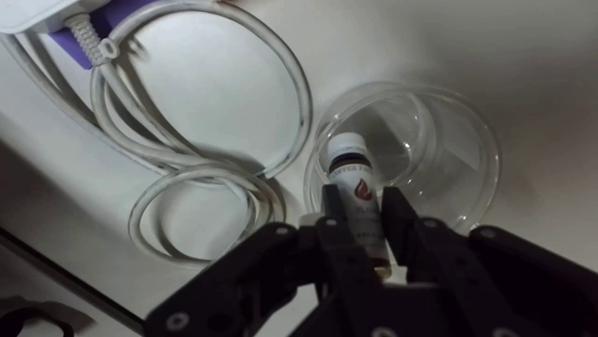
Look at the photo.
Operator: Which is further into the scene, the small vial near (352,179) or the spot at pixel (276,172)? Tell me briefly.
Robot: The spot at pixel (276,172), by depth.
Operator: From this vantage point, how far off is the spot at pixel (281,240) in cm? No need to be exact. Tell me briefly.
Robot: I'd estimate 11 centimeters.
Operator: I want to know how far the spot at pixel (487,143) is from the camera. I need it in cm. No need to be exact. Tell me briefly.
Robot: Depth: 28 centimeters.
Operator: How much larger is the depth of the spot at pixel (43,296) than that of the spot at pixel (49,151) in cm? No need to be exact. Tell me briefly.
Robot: The spot at pixel (43,296) is 5 centimeters farther back.
